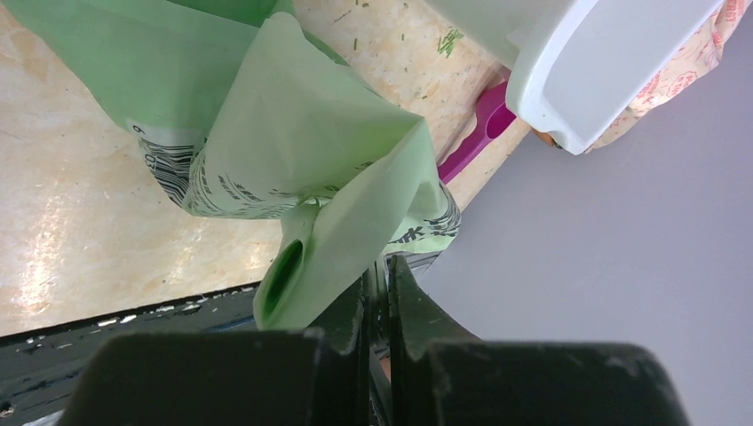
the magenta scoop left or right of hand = Right.
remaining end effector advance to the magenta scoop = 32.9 cm.
